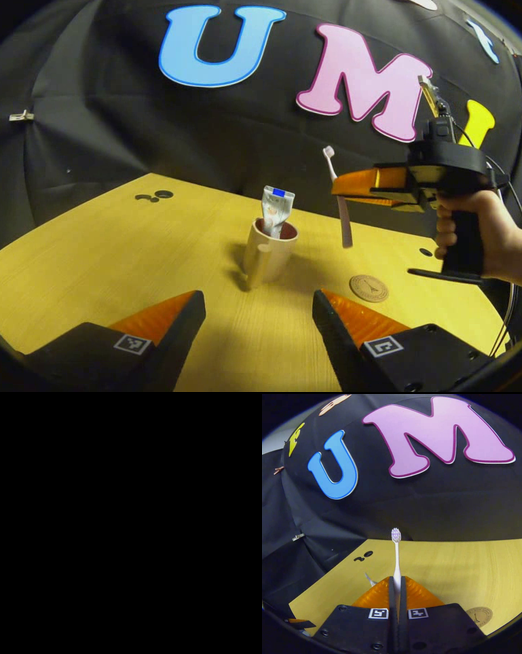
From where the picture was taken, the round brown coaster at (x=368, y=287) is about 354 mm away.
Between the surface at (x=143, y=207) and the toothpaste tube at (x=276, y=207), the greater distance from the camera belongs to the surface at (x=143, y=207).
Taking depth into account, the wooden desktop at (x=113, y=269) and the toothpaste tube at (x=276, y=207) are 283 mm apart.
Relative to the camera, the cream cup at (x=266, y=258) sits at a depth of 281 mm.
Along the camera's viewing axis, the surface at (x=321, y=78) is 442 mm out.
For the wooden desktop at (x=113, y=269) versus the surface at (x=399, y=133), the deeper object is the surface at (x=399, y=133).
